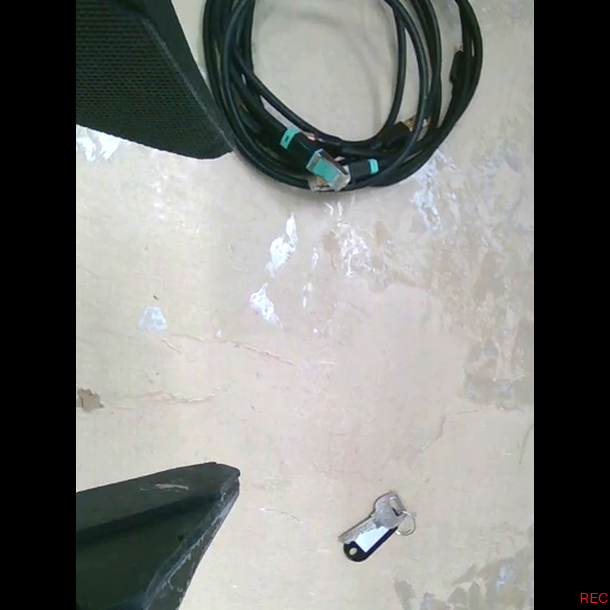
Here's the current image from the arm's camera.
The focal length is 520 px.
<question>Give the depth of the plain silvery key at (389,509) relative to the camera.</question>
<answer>~0.368 m</answer>
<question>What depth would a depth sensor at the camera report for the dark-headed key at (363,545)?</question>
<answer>~0.363 m</answer>
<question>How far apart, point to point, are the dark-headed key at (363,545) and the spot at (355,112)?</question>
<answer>~0.305 m</answer>
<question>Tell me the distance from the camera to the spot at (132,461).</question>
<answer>~0.321 m</answer>
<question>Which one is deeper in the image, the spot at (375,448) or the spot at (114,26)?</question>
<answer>The spot at (375,448)</answer>
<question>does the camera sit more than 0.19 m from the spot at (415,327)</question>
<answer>Yes</answer>
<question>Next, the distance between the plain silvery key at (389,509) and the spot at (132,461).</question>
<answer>~0.185 m</answer>
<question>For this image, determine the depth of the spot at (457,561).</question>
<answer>~0.389 m</answer>
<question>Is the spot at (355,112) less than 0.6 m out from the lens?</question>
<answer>Yes</answer>
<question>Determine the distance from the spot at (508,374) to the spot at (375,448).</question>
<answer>~0.123 m</answer>
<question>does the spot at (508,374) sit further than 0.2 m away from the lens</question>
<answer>Yes</answer>
